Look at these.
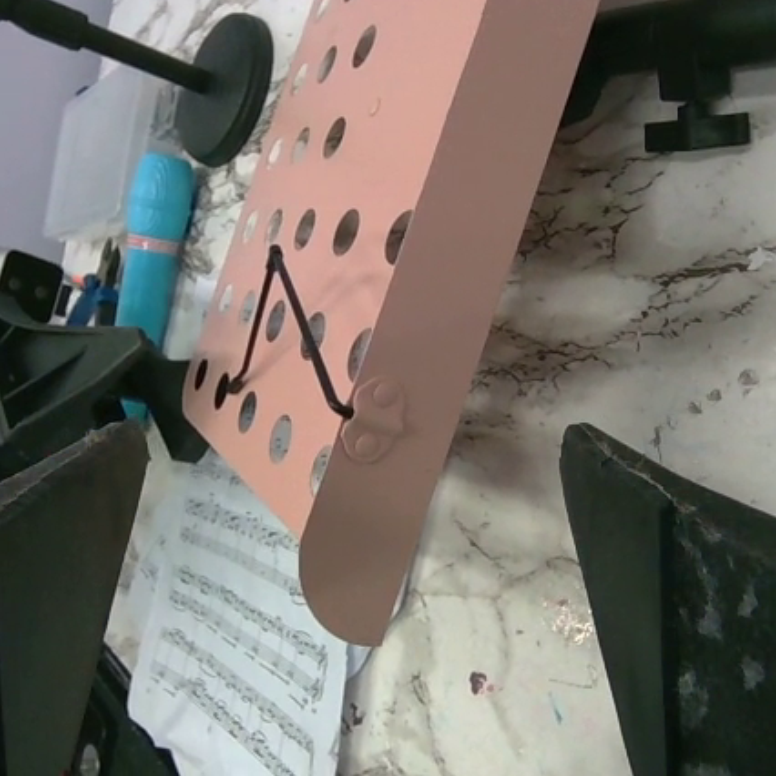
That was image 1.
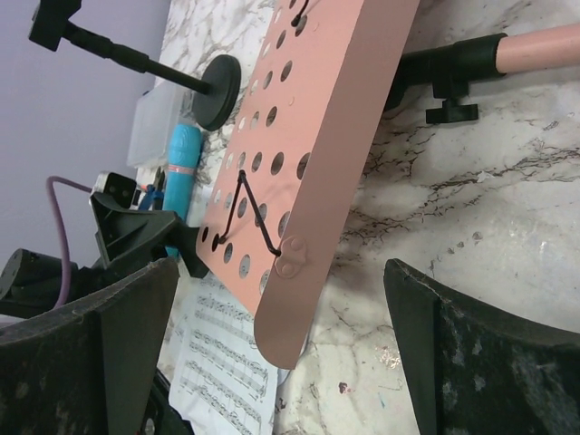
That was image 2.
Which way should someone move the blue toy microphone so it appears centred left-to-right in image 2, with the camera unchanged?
right
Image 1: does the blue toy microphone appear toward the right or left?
left
